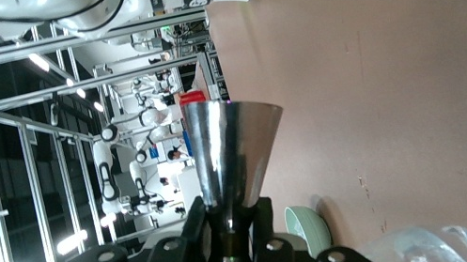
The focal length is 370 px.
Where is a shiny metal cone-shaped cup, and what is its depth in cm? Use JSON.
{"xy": [231, 133], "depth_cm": 13.1}
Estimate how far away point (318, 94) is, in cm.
58.2
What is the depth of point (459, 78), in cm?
29.3
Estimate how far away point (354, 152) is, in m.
0.508
